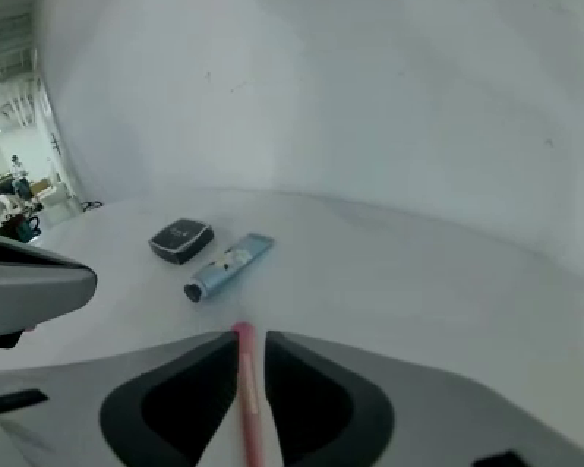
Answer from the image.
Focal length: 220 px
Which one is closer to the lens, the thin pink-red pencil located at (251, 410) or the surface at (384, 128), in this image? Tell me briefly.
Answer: The thin pink-red pencil located at (251, 410), by the look of it.
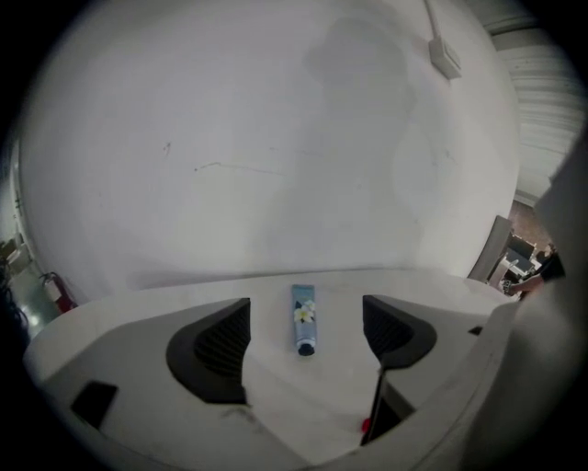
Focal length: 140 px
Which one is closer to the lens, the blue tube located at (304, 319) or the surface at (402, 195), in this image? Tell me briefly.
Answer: The blue tube located at (304, 319), by the look of it.
